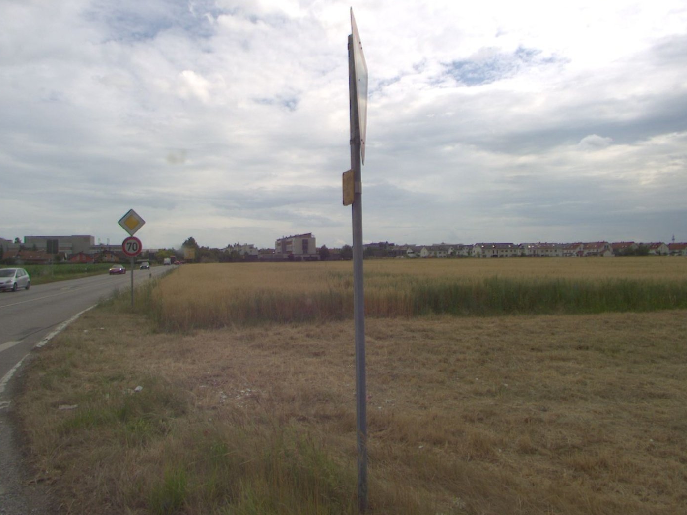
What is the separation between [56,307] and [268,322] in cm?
923

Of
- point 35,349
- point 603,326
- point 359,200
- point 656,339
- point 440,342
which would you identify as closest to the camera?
point 359,200

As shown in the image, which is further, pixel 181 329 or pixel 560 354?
pixel 181 329

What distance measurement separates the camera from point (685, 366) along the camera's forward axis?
26.5 ft

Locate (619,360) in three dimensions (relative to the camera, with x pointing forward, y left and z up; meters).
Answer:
(8.36, -4.45, -1.61)

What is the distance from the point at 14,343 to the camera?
851 centimetres

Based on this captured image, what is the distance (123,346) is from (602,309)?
13.6m

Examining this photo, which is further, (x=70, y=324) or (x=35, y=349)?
(x=70, y=324)

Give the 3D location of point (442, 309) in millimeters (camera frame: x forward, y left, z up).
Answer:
(14108, -2777, -1435)

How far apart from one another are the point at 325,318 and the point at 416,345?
12.8ft

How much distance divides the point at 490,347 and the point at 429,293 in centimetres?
546

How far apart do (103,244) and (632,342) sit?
1354cm

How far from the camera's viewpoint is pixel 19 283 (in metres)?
29.6

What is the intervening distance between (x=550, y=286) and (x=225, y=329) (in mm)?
10513

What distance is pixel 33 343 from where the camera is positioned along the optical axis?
8534 millimetres

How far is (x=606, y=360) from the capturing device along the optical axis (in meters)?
8.19

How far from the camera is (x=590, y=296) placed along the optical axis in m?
16.1

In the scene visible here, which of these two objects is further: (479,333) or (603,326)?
(603,326)

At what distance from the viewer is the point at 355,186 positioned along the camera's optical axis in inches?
112

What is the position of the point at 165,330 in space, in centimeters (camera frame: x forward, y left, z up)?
(1146, 436, -172)

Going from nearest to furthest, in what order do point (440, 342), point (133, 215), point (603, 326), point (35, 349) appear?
point (35, 349)
point (440, 342)
point (603, 326)
point (133, 215)

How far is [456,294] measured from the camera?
1425cm

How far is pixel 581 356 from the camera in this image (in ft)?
27.3
